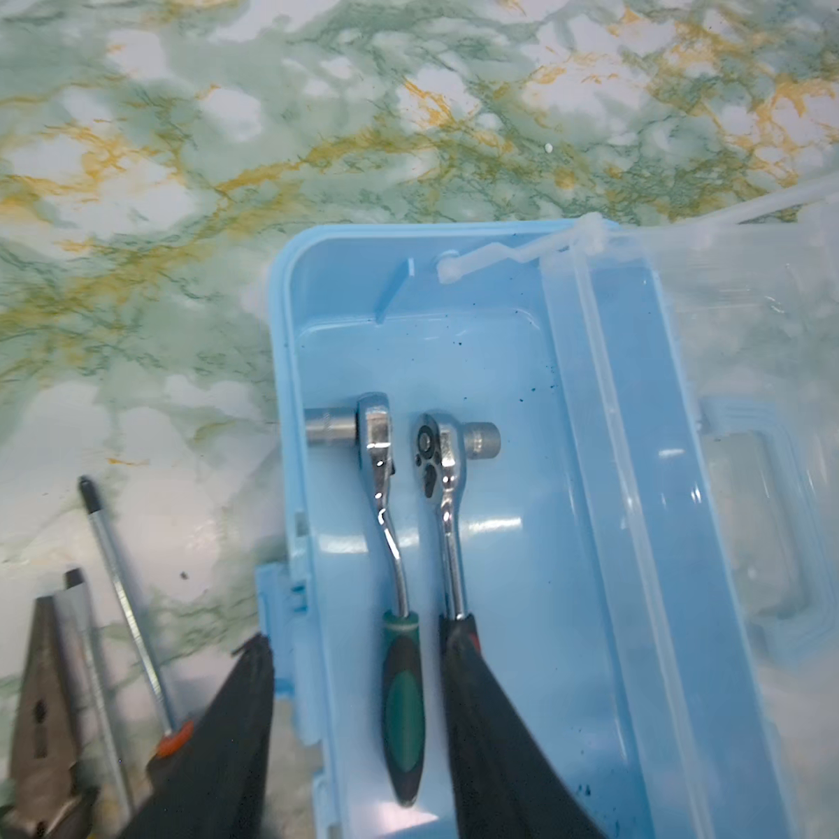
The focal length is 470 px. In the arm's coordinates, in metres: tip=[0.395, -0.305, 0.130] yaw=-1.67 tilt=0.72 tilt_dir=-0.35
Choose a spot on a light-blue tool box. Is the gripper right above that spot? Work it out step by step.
Light-blue tool box: at (763, 613)
Going straight down, the gripper lands at: (318, 609)
Error right in the picture: about 0.247 m
Error up in the picture: about -0.026 m
Picture right, in the arm's axes = (cos(yaw), sin(yaw)) = (cos(-1.67), sin(-1.67)) = (-0.099, -0.995)
Picture up, in the arm's axes = (-sin(yaw), cos(yaw)) = (0.995, -0.099)
Move = error right * picture right + error up * picture up = 0.247 * (-0.099, -0.995) + (-0.026) * (0.995, -0.099) = (-0.050, -0.243) m
Goal = tip + move = (0.395, -0.305) + (-0.050, -0.243) = (0.345, -0.548) m
Distance to move = sqrt((-0.050)^2 + (-0.243)^2) = 0.248 m
Lined up (within 0.02 m)? 0.248 >= 0.02, so no
